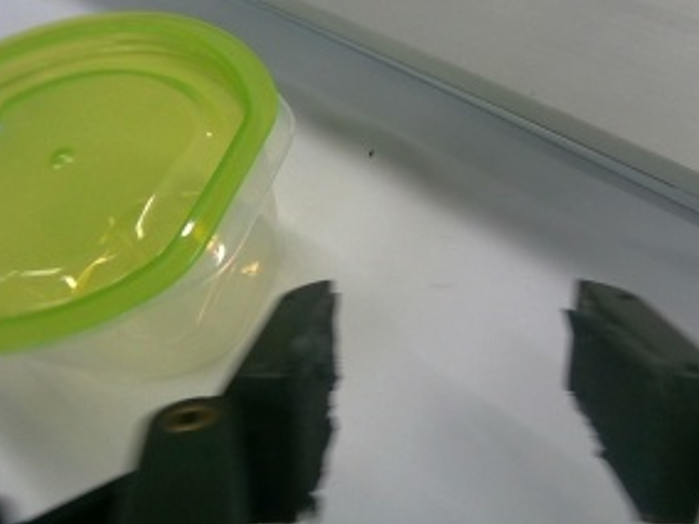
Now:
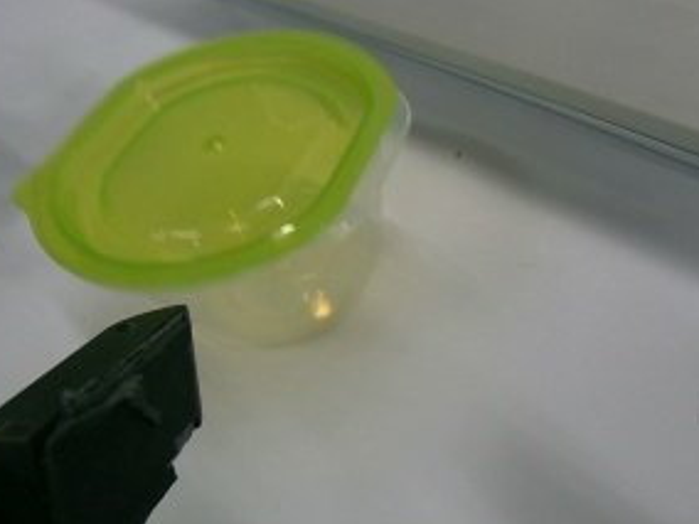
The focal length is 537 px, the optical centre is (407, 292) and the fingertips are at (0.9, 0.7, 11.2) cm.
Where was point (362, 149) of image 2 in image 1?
[241, 156]
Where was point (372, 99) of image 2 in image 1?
[250, 98]
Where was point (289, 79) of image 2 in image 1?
[150, 73]
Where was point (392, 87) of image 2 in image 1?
[270, 84]
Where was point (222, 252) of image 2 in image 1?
[89, 292]
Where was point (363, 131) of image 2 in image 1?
[241, 135]
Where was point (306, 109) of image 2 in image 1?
[175, 109]
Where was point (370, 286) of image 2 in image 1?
[268, 305]
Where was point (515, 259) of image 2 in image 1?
[424, 275]
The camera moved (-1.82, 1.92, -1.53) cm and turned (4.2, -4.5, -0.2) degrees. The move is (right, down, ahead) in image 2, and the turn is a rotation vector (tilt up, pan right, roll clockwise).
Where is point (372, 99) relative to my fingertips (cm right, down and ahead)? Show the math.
Match in image 1: (250, 98)
Lens distortion: small
Without the rotation = (250, 98) rotated by (-4.2, 4.5, 0.2) degrees = (298, 144)
Disparity in x = 298 - 372 = -74 px
Pixels from centre = 298 - 407 = -109 px
Depth = (focal length × move right - pixels from centre × move ahead) / disparity = (537 × (-1.82) - (-109) × (-1.53)) / (-74) = (-977.34 - 166.77) / (-74) = -1144.11 / (-74) = 15.5 cm
Right of the camera = (x - centre x) × depth / focal length = (372 - 407) × 15.5 / 537 = -1.0 cm
Down from the camera = (y - centre y) × depth / focal length = (99 - 292) × 15.5 / 537 = -5.6 cm
From the fingertips = (right, down, depth) - fingertips = (-1.0, -5.6, 15.5) - (0.9, 0.7, 11.2) = (-1.9, -6.3, 4.3) cm
Between the fingers? no
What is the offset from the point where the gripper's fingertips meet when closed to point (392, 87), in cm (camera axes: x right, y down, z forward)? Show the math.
Match in image 1: (270, 84)
Lens distortion: small
Without the rotation = (270, 84) rotated by (-4.2, 4.5, 0.2) degrees = (318, 131)
Disparity in x = 318 - 392 = -74 px
Pixels from centre = 318 - 407 = -89 px
Depth = (focal length × move right - pixels from centre × move ahead) / disparity = (537 × (-1.82) - (-89) × (-1.53)) / (-74) = (-977.34 - 136.17) / (-74) = -1113.51 / (-74) = 15.0 cm
Right of the camera = (x - centre x) × depth / focal length = (392 - 407) × 15.0 / 537 = -0.4 cm
Down from the camera = (y - centre y) × depth / focal length = (87 - 292) × 15.0 / 537 = -5.7 cm
From the fingertips = (right, down, depth) - fingertips = (-0.4, -5.7, 15.0) - (0.9, 0.7, 11.2) = (-1.3, -6.4, 3.8) cm
Between the fingers? no
